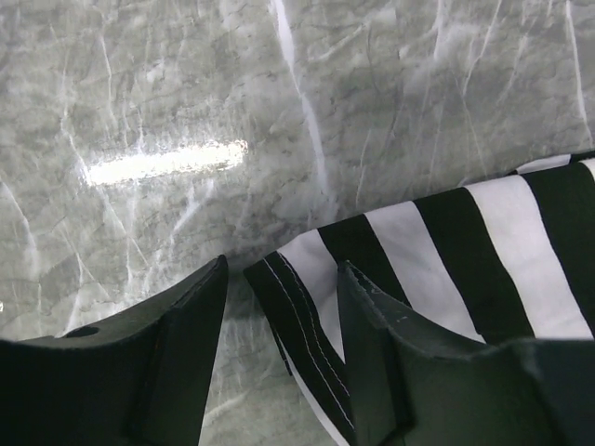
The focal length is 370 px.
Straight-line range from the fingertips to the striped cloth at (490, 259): 8 centimeters.
